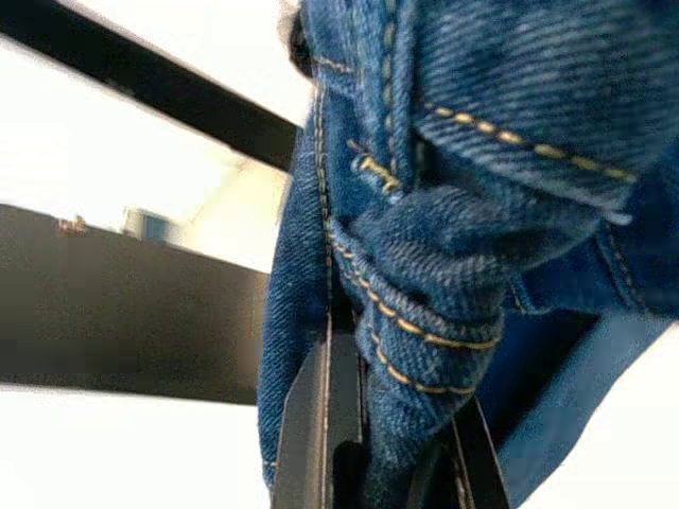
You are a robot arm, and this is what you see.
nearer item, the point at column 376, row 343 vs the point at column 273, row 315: the point at column 376, row 343
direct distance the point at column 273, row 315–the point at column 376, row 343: 4.0 cm
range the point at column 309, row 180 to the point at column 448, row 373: 5.0 cm
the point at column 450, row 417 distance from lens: 6.4 cm
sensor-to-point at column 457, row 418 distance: 6.8 cm
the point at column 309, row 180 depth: 9.3 cm
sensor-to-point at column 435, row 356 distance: 6.0 cm
